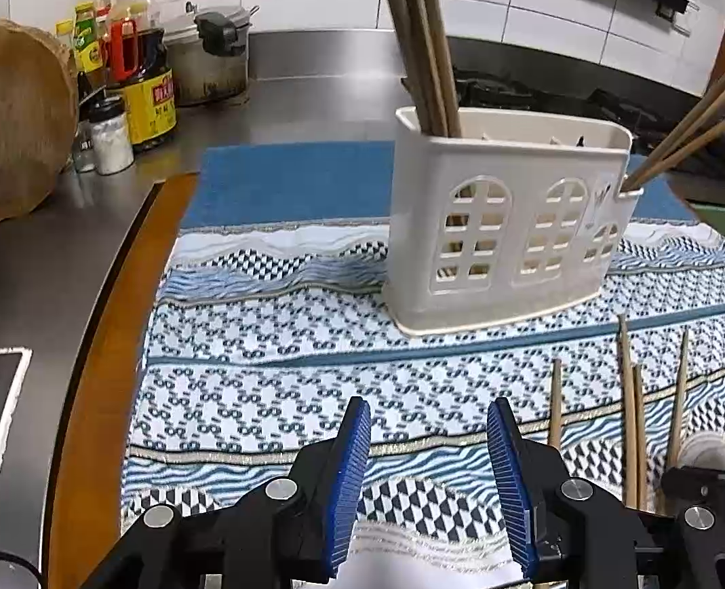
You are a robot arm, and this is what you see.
Prompt: Tell me the distance from the viewpoint to the holder at [512, 232]. I need it in metres.
Response: 0.248 m

Prompt: whats closer to the camera the bottle labels at [156, 100] or the point at [701, 36]
Response: the bottle labels at [156, 100]

Prompt: Camera distance of the point at [612, 47] (metres)?
Response: 0.901 m

Prompt: Depth of the point at [189, 93] from the viewer (metres)?
Response: 0.703 m

Prompt: The point at [557, 509] vs the point at [414, 583]: is the first one nearer the camera? Answer yes or no.
Response: yes

Prompt: If I drew a straight line from the point at [544, 186] to the bottle labels at [156, 100], how long would it be (metres)?
Response: 0.593 m

Prompt: depth of the point at [544, 186]
I need it in metres.
Response: 0.226 m

